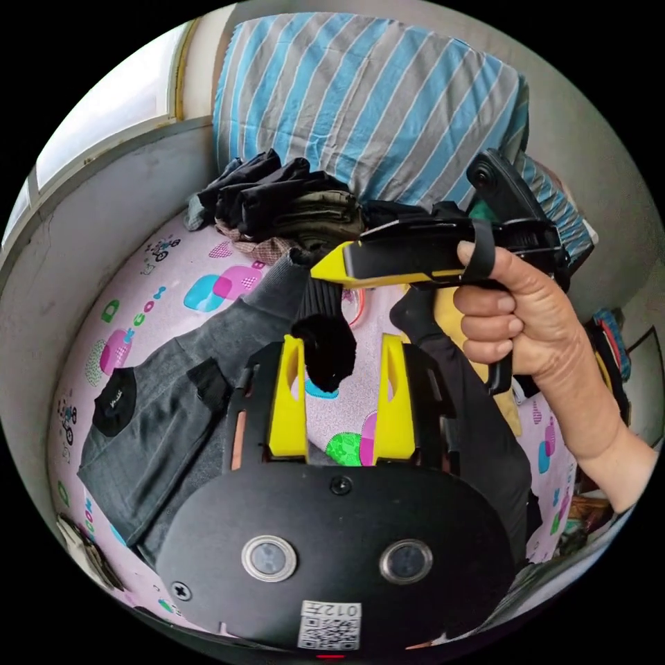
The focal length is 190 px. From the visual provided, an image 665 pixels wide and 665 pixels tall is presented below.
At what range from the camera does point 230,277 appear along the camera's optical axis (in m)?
0.477

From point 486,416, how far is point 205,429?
0.518m

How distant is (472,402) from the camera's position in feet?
1.005

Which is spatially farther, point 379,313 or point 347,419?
point 379,313

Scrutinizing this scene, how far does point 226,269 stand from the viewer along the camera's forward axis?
0.488 metres

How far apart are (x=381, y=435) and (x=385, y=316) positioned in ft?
1.499

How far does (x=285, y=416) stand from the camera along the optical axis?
0.238 ft

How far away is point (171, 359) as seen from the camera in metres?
0.327

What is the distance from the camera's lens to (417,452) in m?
0.060

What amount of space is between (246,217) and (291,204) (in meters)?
0.123

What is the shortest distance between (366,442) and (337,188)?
0.740 m

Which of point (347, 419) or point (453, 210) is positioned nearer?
point (347, 419)

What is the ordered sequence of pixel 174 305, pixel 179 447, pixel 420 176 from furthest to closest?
pixel 420 176
pixel 174 305
pixel 179 447

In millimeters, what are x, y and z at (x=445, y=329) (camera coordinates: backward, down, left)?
(-392, -20, -245)

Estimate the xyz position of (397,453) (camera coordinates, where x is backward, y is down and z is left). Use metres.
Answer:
(-0.060, 0.041, -0.023)

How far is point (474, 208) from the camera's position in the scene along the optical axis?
0.546 metres

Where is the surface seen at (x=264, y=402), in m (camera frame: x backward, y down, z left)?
(-0.077, 0.027, 0.030)

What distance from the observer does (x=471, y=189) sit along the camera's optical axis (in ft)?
1.600

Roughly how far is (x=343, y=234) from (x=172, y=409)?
1.842 ft

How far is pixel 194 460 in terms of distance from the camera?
25.7 cm

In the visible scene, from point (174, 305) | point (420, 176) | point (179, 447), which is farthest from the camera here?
point (420, 176)

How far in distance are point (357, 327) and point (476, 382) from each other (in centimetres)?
29.6
